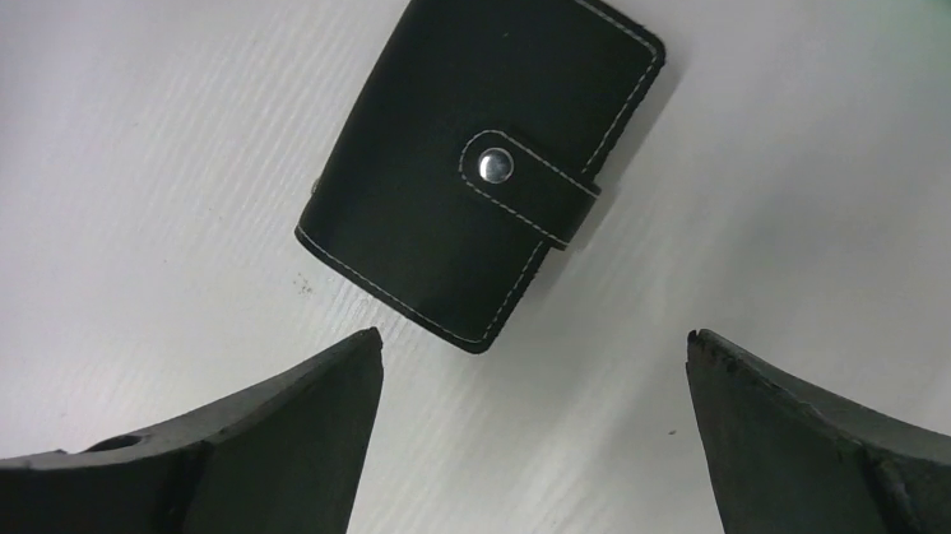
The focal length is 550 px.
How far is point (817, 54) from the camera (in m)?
0.162
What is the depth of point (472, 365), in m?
0.187
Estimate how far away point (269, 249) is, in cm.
19.2
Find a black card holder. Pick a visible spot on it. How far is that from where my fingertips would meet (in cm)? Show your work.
Where the fingertips would meet: at (531, 340), depth ≈ 15.0 cm
Black card holder: at (515, 69), depth ≈ 15.4 cm
Ahead = object depth − fingertip depth = 15.4 − 15.0 = 0.4 cm
Right of the fingertips ≈ -0.5 cm
Down from the fingertips ≈ -7.5 cm
Straight-line distance = √(ahead² + right² + down²) = √(0.4² + (-0.5)² + (-7.5)²) = 7.5 cm
